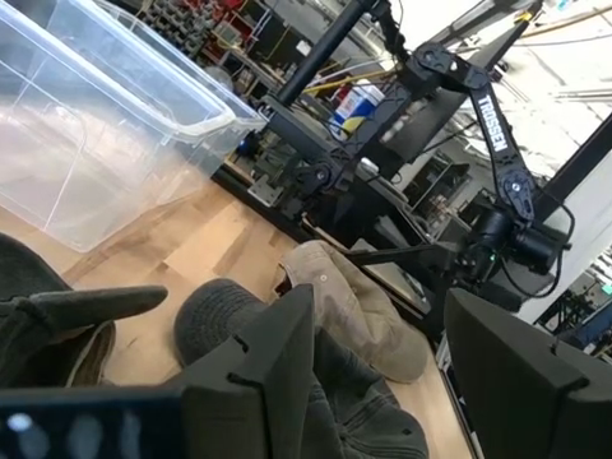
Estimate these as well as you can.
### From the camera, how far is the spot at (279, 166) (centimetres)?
~74.1 cm

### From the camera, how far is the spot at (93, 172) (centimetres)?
~31.2 cm

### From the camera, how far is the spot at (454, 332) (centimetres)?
~9.6 cm

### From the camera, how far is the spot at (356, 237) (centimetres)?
~80.4 cm

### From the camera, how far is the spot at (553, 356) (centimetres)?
~6.5 cm

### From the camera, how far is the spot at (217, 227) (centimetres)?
~51.9 cm

